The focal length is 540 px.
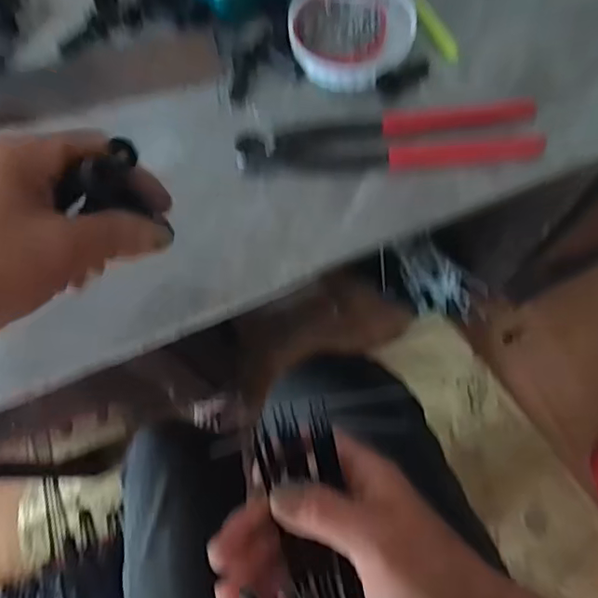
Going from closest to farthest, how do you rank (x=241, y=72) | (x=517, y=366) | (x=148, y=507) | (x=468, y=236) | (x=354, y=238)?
(x=354, y=238) < (x=241, y=72) < (x=148, y=507) < (x=468, y=236) < (x=517, y=366)

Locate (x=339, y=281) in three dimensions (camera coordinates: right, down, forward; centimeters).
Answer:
(8.7, -3.8, 113.9)

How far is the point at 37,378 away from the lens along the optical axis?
1.115 ft

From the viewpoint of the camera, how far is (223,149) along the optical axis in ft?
1.217

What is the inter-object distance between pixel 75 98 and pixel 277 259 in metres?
0.194

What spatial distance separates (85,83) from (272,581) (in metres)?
0.356

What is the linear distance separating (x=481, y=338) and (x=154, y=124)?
925 millimetres

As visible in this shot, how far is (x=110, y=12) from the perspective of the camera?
41.4 cm

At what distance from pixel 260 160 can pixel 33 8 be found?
24.6cm

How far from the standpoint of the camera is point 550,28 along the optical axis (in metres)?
0.388

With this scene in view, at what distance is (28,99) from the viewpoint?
15.18 inches

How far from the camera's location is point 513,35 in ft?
1.260

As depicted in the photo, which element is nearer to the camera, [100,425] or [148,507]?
[148,507]

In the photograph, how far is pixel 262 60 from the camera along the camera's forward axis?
1.268 ft

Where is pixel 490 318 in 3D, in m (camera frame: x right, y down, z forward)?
(0.397, 0.040, 1.113)

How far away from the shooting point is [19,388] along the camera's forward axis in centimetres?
33.8

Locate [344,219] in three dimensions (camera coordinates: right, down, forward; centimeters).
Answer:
(3.0, -5.2, 34.9)

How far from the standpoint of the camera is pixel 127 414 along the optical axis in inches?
41.75

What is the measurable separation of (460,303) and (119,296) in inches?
33.02

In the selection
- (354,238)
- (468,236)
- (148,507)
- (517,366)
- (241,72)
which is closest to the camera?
(354,238)

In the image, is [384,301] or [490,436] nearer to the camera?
[490,436]

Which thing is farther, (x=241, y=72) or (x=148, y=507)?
(x=148, y=507)

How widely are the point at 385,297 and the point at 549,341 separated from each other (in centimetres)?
36.3
